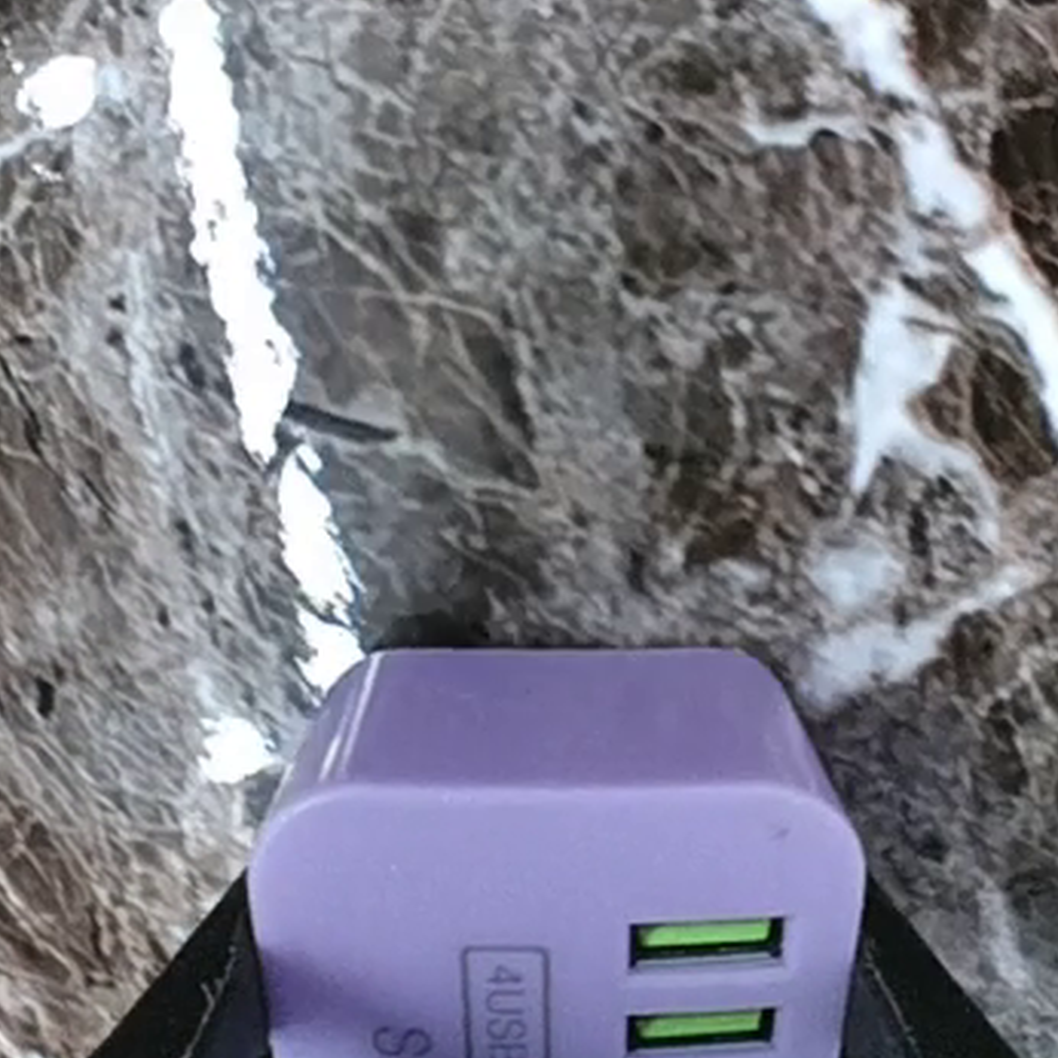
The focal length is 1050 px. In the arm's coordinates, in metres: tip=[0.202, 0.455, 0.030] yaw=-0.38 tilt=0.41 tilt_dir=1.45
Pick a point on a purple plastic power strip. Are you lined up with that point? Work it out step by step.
Purple plastic power strip: at (503, 833)
Going straight down, the gripper lands at: (561, 924)
Offset right in the image ≈ -0.001 m
Offset up in the image ≈ 0.020 m
Image right, in the arm's axes = (cos(yaw), sin(yaw)) = (cos(-0.38), sin(-0.38)) = (0.929, -0.371)
Image up, in the arm's axes = (-sin(yaw), cos(yaw)) = (0.371, 0.929)
Move = offset right · image right + offset up · image up = -0.001 · (0.929, -0.371) + 0.020 · (0.371, 0.929) = (0.006, 0.019) m
Goal = tip + move = (0.202, 0.455) + (0.006, 0.019) = (0.208, 0.474) m
Distance to move = √(0.006² + 0.019²) = 0.01992 m
Lined up (within 0.02 m)? 0.01992 < 0.02, so yes
